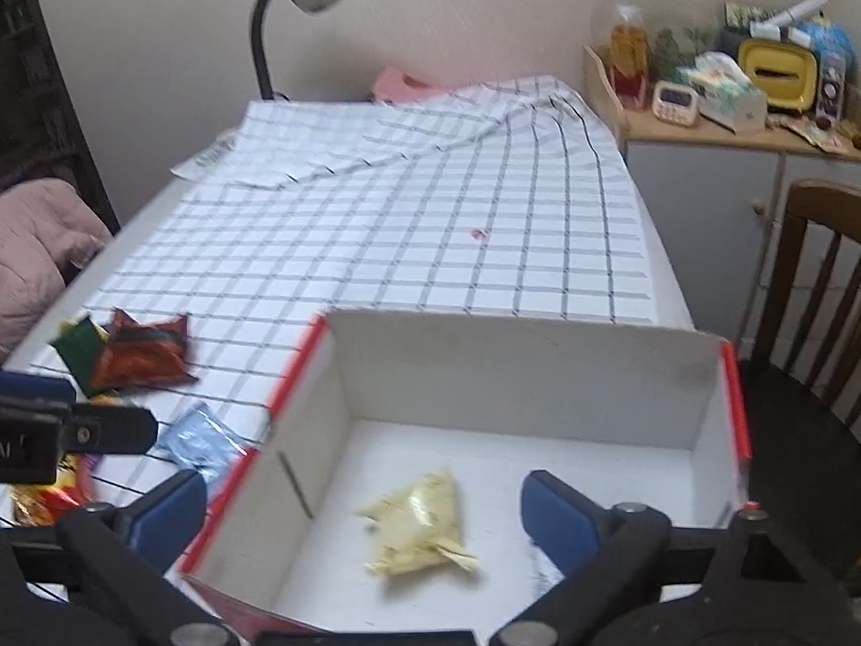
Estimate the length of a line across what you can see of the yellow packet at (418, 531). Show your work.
Actual size ~ 5.9 cm
Edges: (371, 544), (461, 520)
Apparent size = sqrt((461 - 371)**2 + (544 - 520)**2) = 93 px
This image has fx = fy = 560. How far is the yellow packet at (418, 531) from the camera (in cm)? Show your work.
Depth = focal length * actual size / apparent size = 560 * 5.9 / 93 = 35.5 cm
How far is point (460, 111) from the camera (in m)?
0.905
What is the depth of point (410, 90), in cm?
106.8
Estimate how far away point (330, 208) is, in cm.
75.9
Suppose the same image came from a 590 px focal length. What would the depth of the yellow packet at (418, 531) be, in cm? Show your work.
Depth = focal length * actual size / apparent size = 590 * 5.9 / 93 = 37.4 cm
